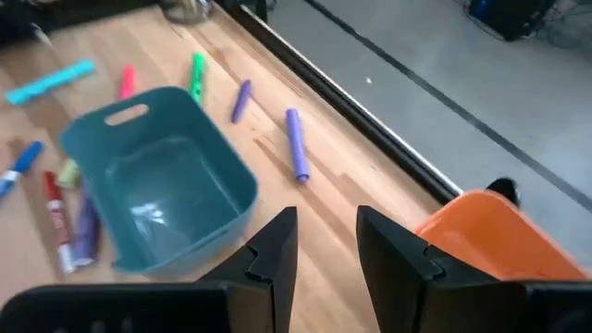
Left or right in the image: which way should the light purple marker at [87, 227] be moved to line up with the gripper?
right
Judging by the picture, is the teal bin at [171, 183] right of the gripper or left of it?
left
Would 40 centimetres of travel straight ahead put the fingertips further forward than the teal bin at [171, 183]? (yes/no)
yes
